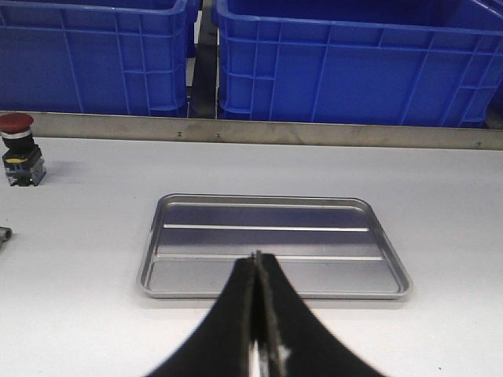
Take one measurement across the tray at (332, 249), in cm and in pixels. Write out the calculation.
Actual size ≈ 23.8 cm
Opposite edges: (147, 246), (391, 247)
Size in pixels = √((391 − 147)² + (247 − 246)²) = 244 px
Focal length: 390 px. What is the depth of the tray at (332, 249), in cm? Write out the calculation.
Depth = focal length × actual size / size in pixels = 390 × 23.8 / 244 = 38.0 cm
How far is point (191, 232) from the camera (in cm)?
39.2
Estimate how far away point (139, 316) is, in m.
0.305
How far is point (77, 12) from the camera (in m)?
0.470
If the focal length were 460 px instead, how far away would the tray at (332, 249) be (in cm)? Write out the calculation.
Depth = focal length × actual size / size in pixels = 460 × 23.8 / 244 = 44.9 cm
